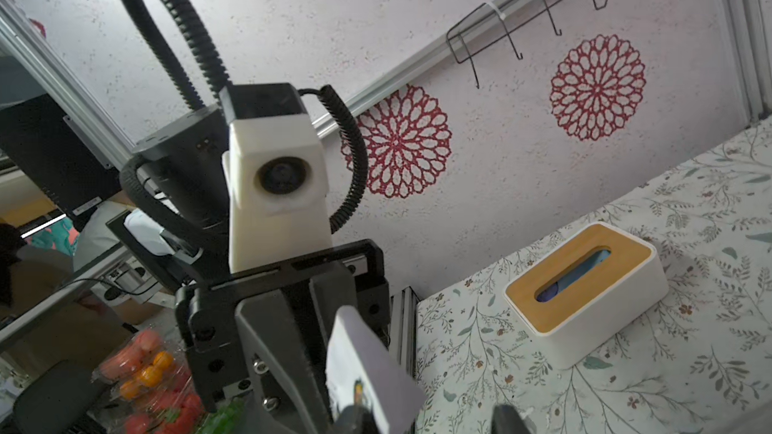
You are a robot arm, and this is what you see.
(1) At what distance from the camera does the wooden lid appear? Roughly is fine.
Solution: 53 cm
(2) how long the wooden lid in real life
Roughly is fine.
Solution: 17 cm
